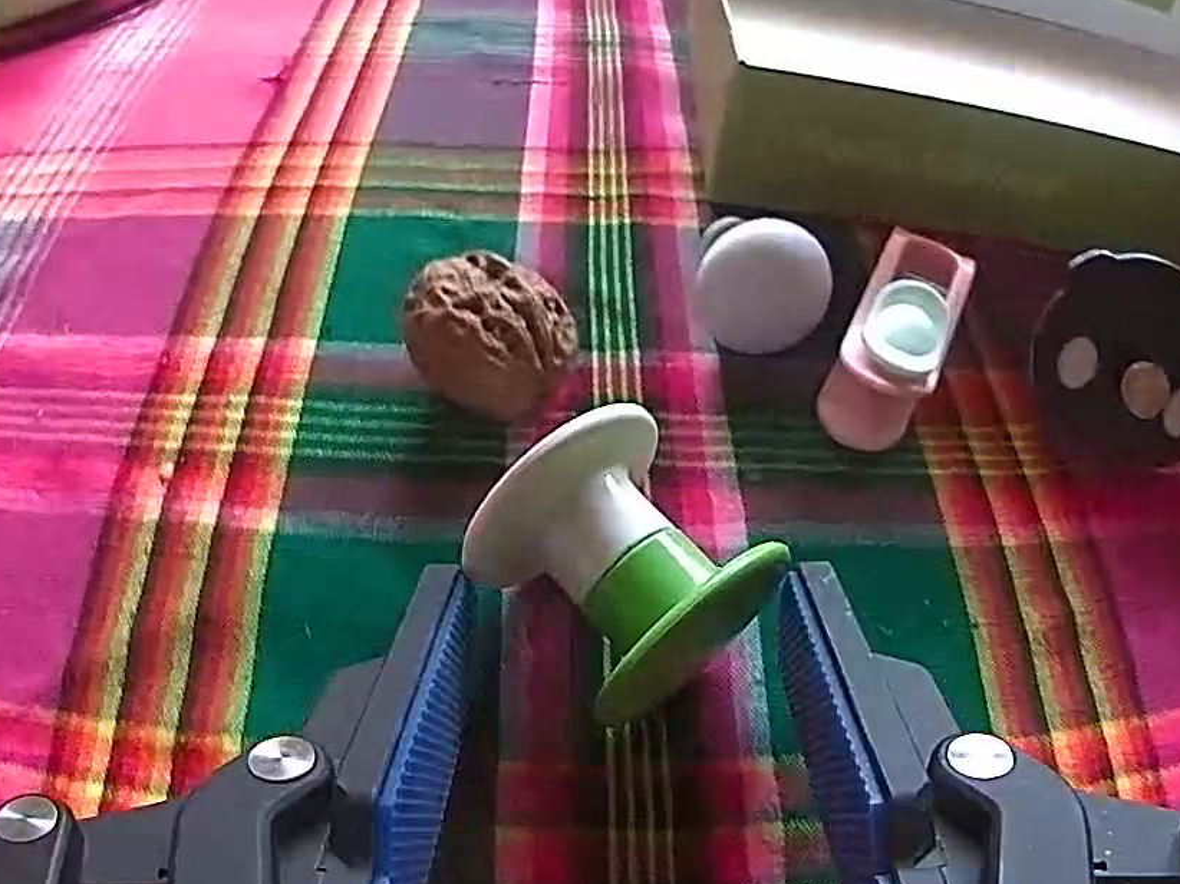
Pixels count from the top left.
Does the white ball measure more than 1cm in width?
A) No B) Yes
B
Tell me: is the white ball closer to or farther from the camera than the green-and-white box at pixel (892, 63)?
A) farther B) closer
B
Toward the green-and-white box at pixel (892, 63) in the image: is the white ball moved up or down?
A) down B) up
B
